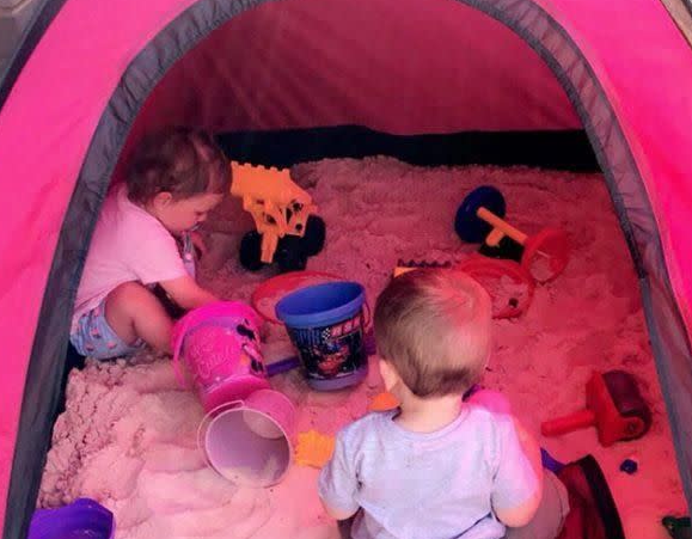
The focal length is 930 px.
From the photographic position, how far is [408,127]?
2218 mm

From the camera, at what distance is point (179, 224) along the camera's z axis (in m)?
1.71

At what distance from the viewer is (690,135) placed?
1.18m

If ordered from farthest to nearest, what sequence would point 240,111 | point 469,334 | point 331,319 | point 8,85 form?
point 240,111 → point 331,319 → point 8,85 → point 469,334

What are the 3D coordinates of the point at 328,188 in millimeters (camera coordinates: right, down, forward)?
(-42, -190, 2168)

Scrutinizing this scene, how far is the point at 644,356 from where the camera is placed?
5.50 feet

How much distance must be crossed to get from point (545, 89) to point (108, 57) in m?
1.17

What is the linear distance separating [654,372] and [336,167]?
92cm

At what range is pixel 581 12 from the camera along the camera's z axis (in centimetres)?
127

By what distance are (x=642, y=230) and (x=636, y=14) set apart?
0.29 metres

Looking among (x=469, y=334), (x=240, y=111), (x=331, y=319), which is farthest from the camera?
(x=240, y=111)

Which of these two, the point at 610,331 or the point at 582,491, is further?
the point at 610,331

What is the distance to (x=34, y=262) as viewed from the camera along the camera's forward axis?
121cm

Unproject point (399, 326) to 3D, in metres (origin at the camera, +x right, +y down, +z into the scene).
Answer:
(0.06, 0.06, 1.04)

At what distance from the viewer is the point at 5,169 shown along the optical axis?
1184mm

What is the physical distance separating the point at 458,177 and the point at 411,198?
0.45 feet

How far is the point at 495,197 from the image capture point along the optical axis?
6.64 ft

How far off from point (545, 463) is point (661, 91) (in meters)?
0.59

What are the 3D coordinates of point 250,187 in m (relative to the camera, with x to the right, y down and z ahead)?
(-0.19, -0.17, 1.88)

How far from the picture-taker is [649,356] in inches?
65.9

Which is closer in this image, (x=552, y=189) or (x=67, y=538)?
(x=67, y=538)

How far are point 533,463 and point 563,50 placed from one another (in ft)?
1.87

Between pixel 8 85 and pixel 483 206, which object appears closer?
pixel 8 85
